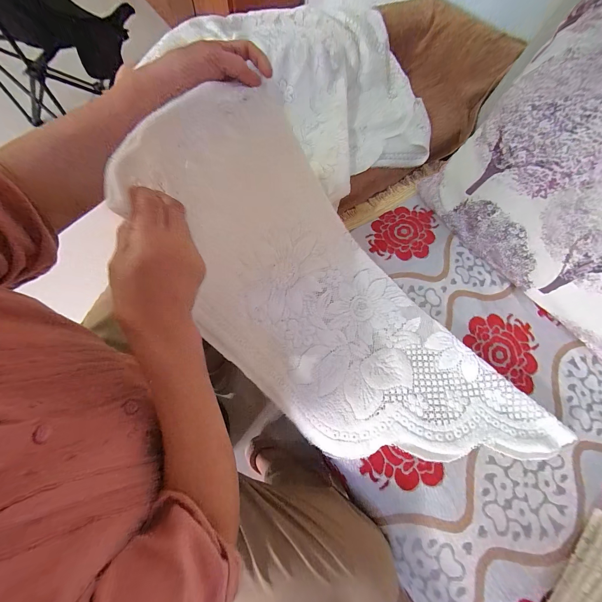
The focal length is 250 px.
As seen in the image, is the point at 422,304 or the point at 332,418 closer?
the point at 332,418

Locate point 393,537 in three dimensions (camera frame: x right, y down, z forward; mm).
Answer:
(131, 335, 358)

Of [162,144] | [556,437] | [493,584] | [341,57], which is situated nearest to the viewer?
[162,144]

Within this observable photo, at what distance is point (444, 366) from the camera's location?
423 mm

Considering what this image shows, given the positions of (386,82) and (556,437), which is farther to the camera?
(386,82)

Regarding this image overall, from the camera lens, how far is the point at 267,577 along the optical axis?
0.998 ft

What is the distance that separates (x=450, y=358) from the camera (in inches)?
16.81

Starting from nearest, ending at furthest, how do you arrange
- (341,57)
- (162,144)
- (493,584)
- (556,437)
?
1. (162,144)
2. (493,584)
3. (556,437)
4. (341,57)

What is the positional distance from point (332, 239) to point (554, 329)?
1.469 feet

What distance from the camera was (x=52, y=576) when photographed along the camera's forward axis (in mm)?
136

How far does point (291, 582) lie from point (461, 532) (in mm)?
235

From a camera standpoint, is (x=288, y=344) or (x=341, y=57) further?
(x=341, y=57)

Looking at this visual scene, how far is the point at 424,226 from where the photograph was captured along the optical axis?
1.785 ft

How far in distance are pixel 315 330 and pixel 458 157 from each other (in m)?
0.446

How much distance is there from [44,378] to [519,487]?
1.943ft

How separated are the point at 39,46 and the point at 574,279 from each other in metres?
1.781

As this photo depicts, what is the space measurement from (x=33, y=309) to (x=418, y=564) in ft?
1.818

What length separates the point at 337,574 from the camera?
0.969 feet

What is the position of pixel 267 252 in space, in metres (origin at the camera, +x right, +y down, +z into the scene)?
(-0.056, -0.080, 0.414)

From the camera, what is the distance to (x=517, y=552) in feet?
1.114

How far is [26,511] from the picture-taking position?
14.3 cm

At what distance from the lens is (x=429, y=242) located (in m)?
0.530

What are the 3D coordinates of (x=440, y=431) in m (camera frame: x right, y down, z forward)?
(0.211, 0.198, 0.384)
